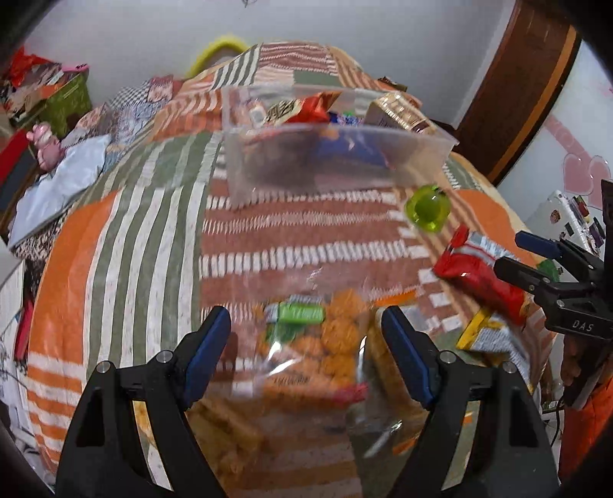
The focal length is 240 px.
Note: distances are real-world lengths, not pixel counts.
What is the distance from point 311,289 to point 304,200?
3.57 inches

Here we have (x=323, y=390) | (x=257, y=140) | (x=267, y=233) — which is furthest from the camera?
(x=267, y=233)

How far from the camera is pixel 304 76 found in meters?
0.422

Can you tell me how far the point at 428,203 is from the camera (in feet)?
0.698

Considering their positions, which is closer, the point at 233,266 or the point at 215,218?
the point at 233,266

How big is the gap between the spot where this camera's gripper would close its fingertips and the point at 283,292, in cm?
3.5

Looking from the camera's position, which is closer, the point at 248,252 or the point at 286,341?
the point at 286,341

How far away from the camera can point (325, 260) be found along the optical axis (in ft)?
0.587

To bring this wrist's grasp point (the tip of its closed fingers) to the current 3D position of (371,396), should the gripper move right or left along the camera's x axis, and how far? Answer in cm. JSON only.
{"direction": "right", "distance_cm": 3.9}

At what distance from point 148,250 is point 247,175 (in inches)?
4.18

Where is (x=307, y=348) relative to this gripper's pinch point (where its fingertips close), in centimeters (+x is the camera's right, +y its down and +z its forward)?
(0.0, 2.3, -0.5)

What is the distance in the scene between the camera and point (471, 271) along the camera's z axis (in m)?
0.167

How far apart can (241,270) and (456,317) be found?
172mm

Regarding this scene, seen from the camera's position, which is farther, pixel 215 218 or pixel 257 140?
pixel 215 218

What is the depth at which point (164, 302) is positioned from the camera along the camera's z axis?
0.479 ft

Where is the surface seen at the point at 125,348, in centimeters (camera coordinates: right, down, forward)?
(-13.1, 7.2, 12.0)

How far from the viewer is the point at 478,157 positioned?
1635mm

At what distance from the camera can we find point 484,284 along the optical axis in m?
0.157

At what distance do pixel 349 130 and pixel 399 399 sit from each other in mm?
200

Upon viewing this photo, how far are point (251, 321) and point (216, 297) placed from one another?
1.23 inches

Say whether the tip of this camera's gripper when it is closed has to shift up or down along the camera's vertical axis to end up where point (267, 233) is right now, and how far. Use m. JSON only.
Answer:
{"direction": "up", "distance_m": 0.046}

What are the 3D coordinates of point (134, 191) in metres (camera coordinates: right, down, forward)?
(-0.182, -0.059, 0.194)

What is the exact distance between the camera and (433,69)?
132.0cm

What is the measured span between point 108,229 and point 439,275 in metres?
0.306

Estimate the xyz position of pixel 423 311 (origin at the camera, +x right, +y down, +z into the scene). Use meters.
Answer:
(0.089, 0.049, 0.161)

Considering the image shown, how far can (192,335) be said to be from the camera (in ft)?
0.277

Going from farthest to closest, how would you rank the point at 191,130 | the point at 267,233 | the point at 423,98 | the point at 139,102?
the point at 423,98, the point at 139,102, the point at 191,130, the point at 267,233
